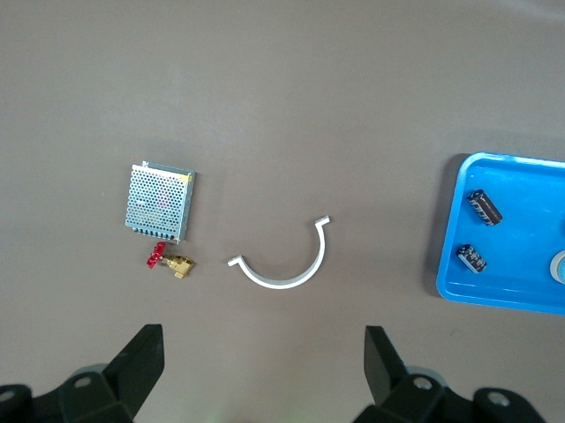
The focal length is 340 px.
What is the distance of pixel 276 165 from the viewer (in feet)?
1.99

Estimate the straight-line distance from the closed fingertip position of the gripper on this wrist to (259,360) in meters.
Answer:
0.55

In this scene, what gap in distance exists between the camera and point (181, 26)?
57.6 centimetres

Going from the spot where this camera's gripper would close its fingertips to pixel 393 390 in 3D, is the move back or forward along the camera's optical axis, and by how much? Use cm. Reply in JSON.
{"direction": "back", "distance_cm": 5.8}

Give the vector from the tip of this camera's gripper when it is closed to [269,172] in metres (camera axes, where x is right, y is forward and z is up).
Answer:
(-0.017, 0.446, 0.139)

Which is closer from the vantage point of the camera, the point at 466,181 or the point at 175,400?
the point at 466,181

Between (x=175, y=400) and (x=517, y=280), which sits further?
(x=175, y=400)

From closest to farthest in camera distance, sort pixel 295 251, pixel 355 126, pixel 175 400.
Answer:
pixel 355 126
pixel 295 251
pixel 175 400

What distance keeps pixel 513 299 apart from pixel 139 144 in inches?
28.61

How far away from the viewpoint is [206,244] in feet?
2.09

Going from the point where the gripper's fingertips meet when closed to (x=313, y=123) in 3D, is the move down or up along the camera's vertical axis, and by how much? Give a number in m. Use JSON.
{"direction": "up", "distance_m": 0.221}

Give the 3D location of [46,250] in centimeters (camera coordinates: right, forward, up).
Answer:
(-45.8, 65.0, -6.8)

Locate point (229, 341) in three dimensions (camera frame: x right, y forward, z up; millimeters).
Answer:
(-110, 665, -247)

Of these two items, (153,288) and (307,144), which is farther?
(153,288)

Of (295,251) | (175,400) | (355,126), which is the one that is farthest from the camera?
(175,400)

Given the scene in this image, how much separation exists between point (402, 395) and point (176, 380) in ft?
2.28

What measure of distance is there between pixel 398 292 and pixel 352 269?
9.7cm

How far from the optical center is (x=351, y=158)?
1.969ft

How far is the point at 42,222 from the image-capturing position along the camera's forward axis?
2.104 feet

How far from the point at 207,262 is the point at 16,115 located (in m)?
0.43

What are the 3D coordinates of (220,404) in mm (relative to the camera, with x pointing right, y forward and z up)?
(-132, 689, -385)

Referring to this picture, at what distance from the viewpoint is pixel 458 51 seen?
0.56 meters

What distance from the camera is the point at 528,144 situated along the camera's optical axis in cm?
58.5

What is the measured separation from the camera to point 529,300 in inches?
23.92

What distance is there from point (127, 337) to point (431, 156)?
669mm

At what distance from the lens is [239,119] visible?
597mm

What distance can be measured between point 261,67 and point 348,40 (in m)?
0.15
